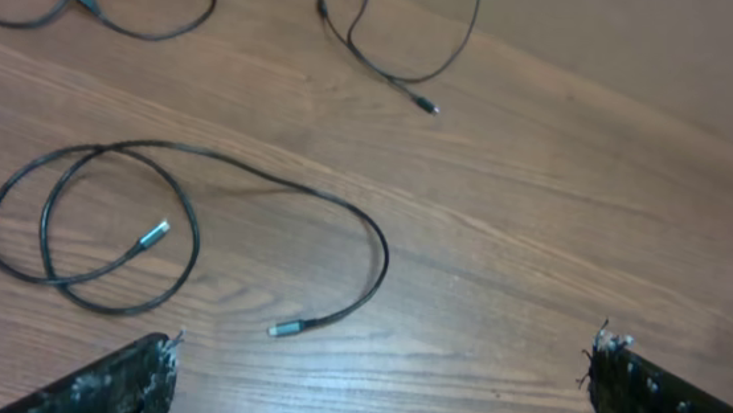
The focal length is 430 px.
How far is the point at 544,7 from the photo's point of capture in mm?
659

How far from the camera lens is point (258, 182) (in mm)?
456

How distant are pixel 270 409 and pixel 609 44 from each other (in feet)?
2.360

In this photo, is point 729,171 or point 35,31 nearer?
point 35,31

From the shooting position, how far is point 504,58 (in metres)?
0.684

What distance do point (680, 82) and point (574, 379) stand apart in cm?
56.6

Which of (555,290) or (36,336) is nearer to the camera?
(36,336)

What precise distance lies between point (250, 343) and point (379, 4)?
52.9cm

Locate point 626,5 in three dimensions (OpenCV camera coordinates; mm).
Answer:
(393, -303, 625)

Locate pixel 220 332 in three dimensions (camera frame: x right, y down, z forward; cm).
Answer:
(-12.5, 10.9, 37.5)

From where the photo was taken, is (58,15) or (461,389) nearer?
(461,389)

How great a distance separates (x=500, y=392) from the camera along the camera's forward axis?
413mm

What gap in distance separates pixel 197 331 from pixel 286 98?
28.2 centimetres

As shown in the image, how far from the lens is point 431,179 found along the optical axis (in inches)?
20.47

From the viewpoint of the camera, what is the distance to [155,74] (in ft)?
1.594

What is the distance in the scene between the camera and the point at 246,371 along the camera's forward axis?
1.200 ft

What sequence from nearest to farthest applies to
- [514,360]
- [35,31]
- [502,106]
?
[514,360] < [35,31] < [502,106]

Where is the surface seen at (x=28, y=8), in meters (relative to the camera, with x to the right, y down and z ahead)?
(-0.366, -0.215, 0.484)

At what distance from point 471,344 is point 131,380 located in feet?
1.296

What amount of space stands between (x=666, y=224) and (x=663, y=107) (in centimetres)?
26.8

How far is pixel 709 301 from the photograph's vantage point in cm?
55.2

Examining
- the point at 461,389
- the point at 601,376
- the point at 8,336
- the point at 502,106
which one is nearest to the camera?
the point at 601,376

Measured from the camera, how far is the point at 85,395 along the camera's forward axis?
7.0cm
